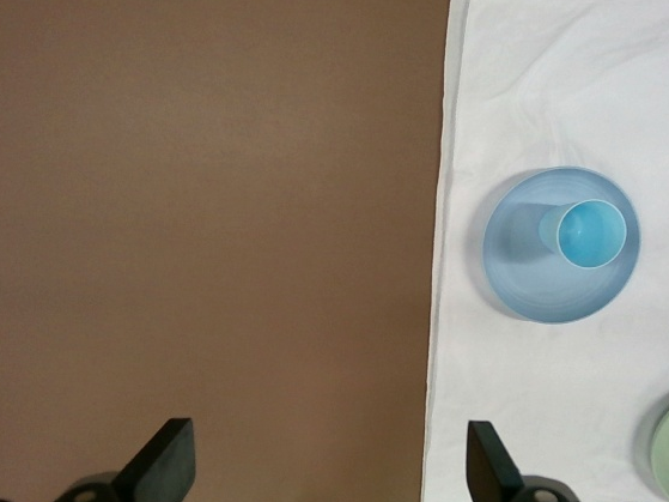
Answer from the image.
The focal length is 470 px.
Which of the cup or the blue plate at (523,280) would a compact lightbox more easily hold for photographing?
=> the cup
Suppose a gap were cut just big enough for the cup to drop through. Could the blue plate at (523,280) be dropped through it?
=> no
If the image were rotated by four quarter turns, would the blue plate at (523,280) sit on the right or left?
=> right
